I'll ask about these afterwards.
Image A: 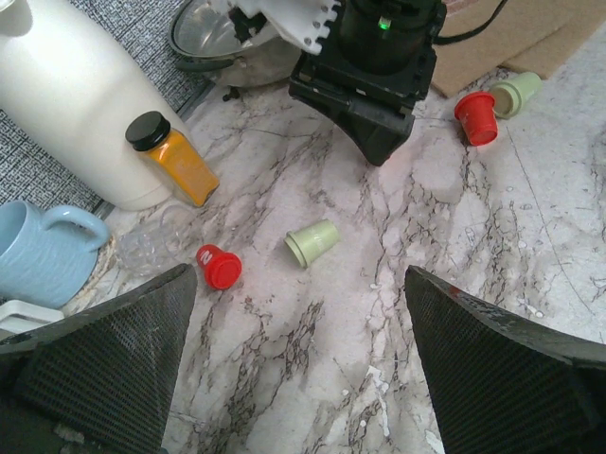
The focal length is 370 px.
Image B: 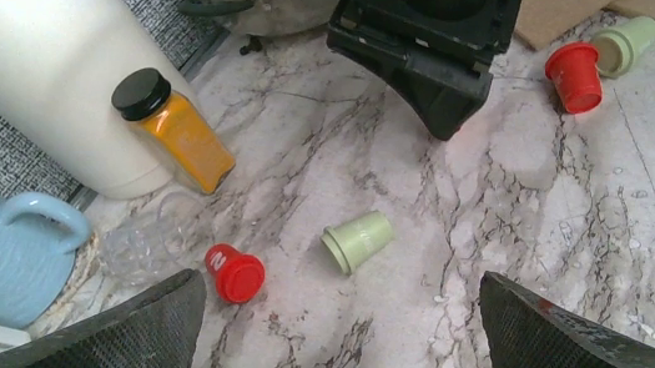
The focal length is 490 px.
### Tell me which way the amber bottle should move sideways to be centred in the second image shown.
right

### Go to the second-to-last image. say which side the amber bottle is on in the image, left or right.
left

